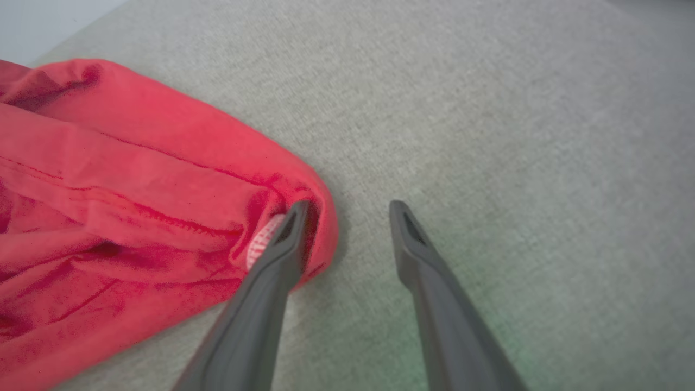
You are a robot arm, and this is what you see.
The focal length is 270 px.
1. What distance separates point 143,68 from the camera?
The depth is 7.8in.
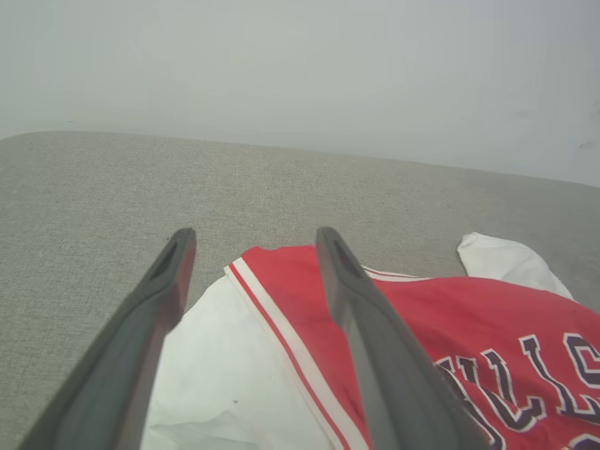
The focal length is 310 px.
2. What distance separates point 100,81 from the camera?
The depth is 20.3in.
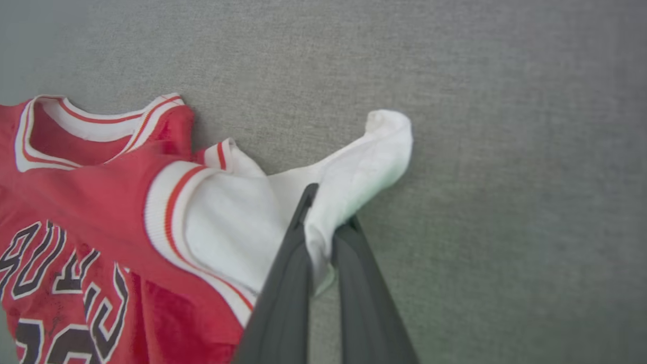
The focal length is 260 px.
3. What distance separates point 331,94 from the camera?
The depth is 5.7in.
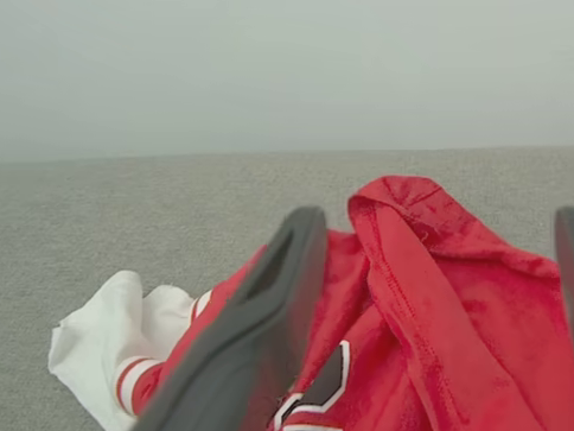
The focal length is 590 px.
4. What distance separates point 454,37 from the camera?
The depth is 22.9in.
